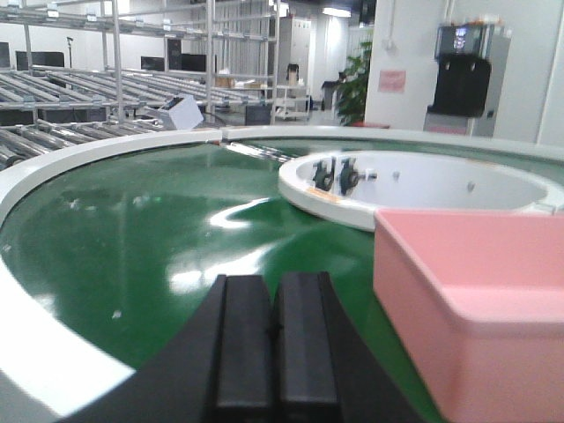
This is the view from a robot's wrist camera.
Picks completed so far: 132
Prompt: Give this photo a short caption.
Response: Pink bin on a glossy green surface

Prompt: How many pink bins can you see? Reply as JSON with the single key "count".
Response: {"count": 1}

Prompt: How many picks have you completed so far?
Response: 132 picks

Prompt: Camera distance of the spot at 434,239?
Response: 0.526 metres

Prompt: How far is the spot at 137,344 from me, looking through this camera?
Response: 0.397 metres

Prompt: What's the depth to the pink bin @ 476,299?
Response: 0.519 metres

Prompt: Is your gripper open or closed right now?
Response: Closed

